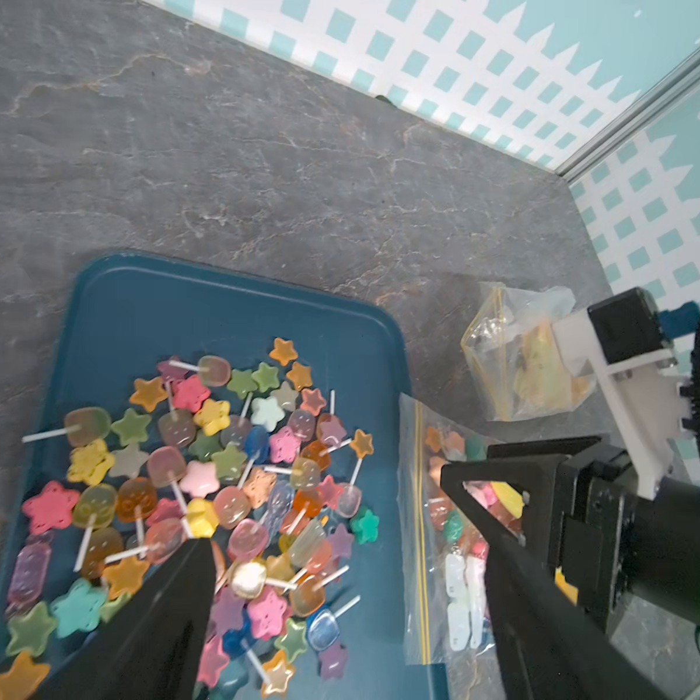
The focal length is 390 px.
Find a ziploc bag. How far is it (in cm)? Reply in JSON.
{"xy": [525, 382], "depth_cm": 41.9}
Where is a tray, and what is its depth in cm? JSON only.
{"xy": [151, 307], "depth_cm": 28.1}
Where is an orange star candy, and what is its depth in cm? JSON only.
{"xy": [284, 353], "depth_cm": 31.3}
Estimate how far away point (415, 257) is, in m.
0.454
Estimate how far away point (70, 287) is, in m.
0.264
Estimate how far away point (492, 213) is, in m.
0.577
